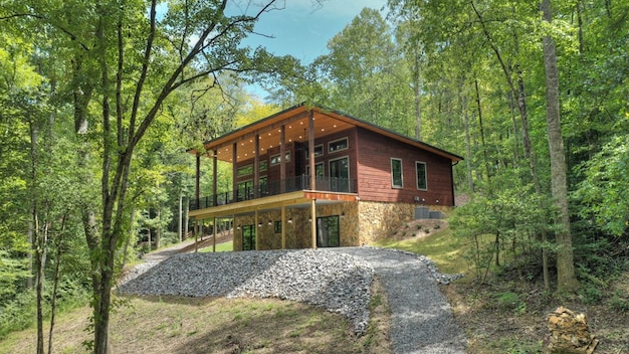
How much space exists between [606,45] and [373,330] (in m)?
8.57

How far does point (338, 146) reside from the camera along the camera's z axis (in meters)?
17.9

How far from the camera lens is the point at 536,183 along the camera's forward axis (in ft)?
26.9

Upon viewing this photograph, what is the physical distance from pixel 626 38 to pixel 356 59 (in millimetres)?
23481

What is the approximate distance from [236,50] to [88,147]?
4576 millimetres

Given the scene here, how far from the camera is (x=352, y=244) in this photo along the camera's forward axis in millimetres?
15985

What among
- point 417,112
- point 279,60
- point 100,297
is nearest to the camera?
point 100,297

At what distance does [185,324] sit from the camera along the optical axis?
1049 centimetres

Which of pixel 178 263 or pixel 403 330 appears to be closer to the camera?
pixel 403 330

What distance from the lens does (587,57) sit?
28.8 feet

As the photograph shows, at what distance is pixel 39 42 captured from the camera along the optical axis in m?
7.01

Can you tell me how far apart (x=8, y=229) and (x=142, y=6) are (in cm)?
596

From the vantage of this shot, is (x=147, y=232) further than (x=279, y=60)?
Yes

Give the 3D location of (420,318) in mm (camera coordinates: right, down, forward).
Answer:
(2103, 2801, 7418)

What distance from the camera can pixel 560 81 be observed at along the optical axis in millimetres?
9823

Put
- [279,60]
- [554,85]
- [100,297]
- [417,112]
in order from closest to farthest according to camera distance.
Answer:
[100,297], [279,60], [554,85], [417,112]

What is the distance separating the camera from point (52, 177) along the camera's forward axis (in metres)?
7.24

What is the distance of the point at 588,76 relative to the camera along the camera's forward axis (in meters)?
6.88

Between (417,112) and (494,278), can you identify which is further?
(417,112)

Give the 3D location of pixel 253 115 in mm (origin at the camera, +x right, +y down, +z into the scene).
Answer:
(-5551, -5641, 34111)

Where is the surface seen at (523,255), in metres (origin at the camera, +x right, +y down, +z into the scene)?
(4.83, 1.82, 8.64)

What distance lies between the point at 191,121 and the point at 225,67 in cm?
281

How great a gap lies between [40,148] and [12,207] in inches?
68.4
